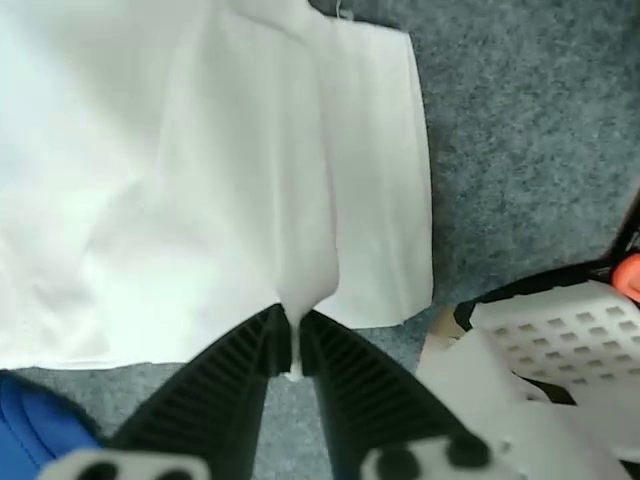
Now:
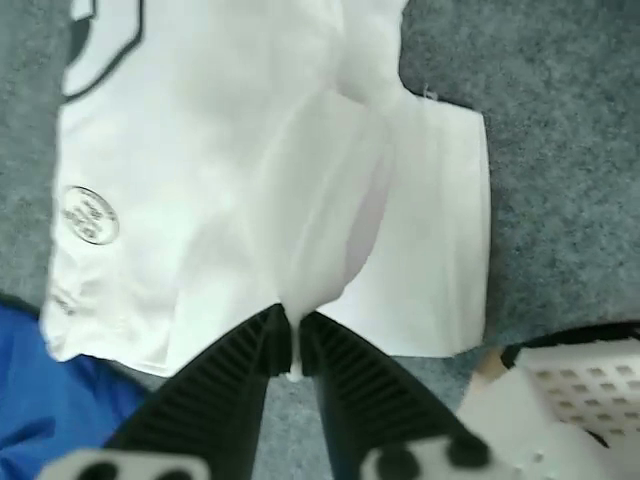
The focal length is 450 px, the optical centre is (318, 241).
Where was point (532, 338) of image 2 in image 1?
[486, 292]
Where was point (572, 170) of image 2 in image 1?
[518, 95]
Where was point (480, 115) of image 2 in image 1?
[407, 36]
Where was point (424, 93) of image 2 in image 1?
[337, 12]
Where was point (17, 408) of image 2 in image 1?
out of view
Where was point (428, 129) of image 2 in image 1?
[348, 60]
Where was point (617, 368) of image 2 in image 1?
[577, 315]
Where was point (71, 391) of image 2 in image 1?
out of view
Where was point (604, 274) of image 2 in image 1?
[558, 213]
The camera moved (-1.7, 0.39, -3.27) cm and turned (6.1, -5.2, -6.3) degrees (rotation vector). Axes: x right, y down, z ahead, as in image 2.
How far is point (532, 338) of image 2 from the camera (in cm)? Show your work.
Same point in image 1: (486, 292)
Lens distortion: small
Corrected for the turn = (486, 292) rotated by (-6.1, 5.2, 6.3) degrees = (528, 366)
Shift in y = 366 - 338 = 28 px
Pixels from centre = 366 - 241 = 125 px
Depth = (focal length * move down - pixels from centre * move ahead) / shift = (450 * 0.39 - 125 * (-3.27)) / 28 = (175.5 - (-408.75)) / 28 = 584.25 / 28 = 20.9 cm
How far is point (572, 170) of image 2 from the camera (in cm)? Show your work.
Same point in image 1: (518, 95)
Lens distortion: small
Corrected for the turn = (518, 95) rotated by (-6.1, 5.2, 6.3) degrees = (576, 166)
Shift in x = 576 - 572 = 4 px, too small to triangulate
Estimated depth: about 19.6 cm
